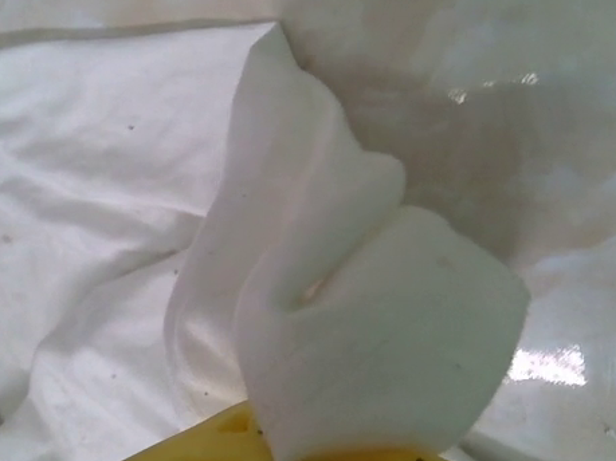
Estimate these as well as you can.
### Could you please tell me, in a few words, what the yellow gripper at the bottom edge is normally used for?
Grasping and holding objects.

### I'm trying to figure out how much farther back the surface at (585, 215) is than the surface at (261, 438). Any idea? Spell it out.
Ten centimetres.

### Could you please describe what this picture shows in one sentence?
A piece of white fabric lies bunched and folded on a glossy, marbled surface, with the yellow parts of a gripper at the bottom edge.

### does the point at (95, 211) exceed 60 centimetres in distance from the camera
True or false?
False.

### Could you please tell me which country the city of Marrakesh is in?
Marrakesh is in Morocco.

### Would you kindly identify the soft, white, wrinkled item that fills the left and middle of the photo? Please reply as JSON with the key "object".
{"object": "cloth"}

